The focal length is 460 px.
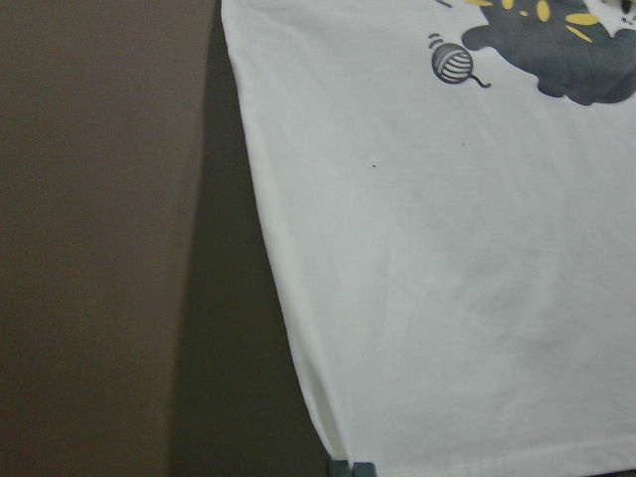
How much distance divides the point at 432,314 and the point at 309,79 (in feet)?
0.503

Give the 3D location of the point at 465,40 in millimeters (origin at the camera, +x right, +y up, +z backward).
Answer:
(97, 132, -303)

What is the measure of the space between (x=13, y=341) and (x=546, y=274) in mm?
284

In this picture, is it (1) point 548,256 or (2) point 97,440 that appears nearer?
(2) point 97,440

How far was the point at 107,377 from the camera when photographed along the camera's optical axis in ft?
0.712

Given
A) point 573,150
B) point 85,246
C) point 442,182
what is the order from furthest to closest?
point 573,150, point 442,182, point 85,246

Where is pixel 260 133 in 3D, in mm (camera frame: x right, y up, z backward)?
(-32, 59, -255)

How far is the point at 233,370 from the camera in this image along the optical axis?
0.228m

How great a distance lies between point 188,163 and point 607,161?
0.871 ft

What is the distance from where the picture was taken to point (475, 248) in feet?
0.895

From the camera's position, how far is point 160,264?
233 millimetres

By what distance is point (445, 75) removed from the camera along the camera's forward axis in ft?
0.962

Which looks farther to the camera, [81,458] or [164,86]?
[164,86]

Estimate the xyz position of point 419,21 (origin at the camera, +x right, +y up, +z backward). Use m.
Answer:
(0.065, 0.142, -0.297)

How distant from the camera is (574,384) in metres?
0.256

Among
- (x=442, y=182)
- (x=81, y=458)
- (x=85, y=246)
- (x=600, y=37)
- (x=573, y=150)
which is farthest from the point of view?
(x=600, y=37)

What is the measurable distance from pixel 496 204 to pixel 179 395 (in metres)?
0.209

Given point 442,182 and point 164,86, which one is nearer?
point 164,86

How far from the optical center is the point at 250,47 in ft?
0.883

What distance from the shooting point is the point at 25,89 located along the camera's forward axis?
0.238 metres

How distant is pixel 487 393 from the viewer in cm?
24.6

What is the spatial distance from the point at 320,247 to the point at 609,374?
0.181 m

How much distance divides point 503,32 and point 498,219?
134 millimetres
